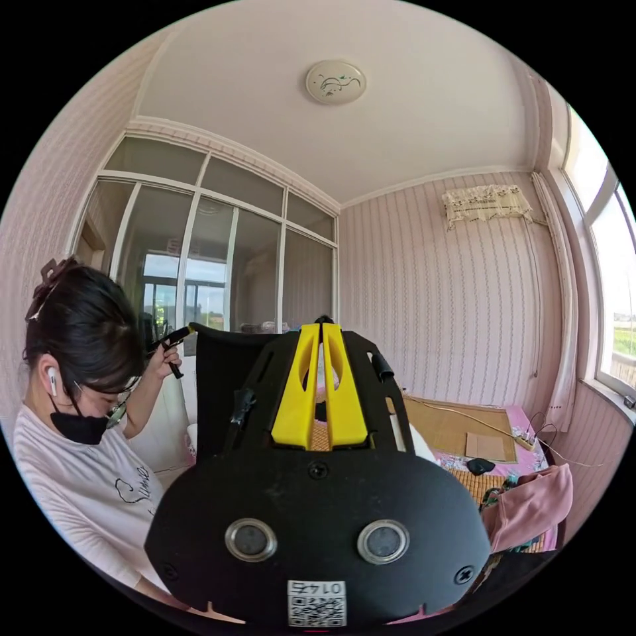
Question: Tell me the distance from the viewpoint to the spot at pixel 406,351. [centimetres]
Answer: Somewhere near 189.5 cm.

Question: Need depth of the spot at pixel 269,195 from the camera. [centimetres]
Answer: The depth is 170.8 cm.

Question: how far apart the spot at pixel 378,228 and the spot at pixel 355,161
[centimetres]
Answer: Best guess: 85.3 cm.

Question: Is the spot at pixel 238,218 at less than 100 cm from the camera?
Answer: Nope

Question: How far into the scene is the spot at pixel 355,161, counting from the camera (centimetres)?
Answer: Close to 148.0 cm.

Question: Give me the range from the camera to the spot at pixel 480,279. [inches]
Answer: I'd say 52.1 in.

